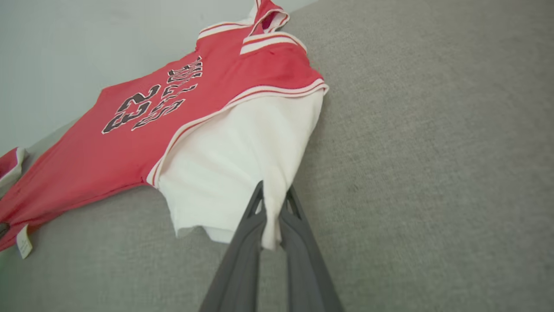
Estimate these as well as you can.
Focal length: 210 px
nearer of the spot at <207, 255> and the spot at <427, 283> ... spot at <427, 283>
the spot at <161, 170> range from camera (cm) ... 16.0
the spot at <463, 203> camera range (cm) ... 10.8
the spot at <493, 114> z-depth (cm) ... 12.5
